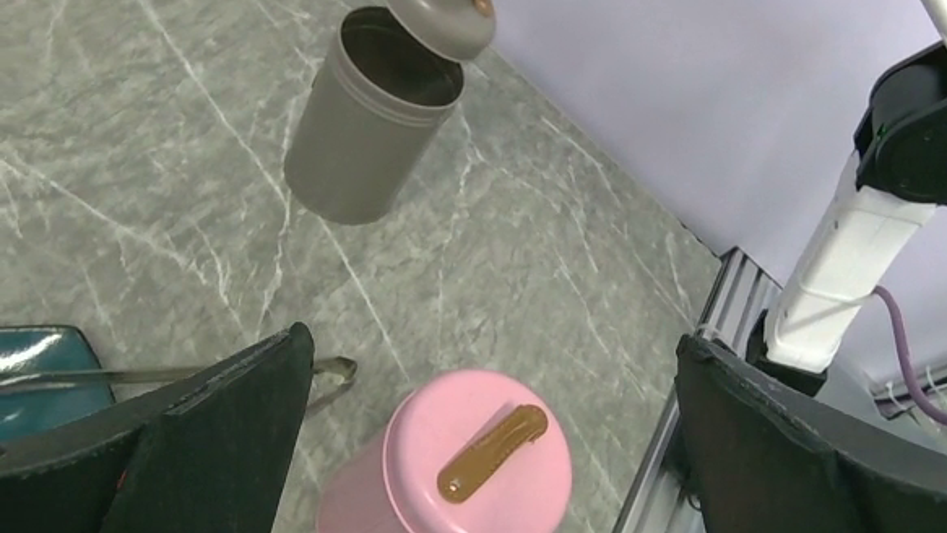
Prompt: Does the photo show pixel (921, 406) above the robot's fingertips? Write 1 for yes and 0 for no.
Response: 0

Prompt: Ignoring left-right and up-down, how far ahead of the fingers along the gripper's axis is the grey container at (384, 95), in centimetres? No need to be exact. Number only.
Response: 30

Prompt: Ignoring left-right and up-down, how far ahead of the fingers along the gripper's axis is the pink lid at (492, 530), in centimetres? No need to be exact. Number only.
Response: 2

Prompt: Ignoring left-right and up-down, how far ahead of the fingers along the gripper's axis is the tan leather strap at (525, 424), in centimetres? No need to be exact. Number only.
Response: 8

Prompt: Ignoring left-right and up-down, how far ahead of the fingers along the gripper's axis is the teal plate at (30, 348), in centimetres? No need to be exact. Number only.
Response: 12

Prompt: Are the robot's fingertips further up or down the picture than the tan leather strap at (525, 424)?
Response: up

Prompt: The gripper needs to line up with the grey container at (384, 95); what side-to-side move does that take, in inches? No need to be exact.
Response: left 4

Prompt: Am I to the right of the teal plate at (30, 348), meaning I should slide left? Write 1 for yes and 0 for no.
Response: 1

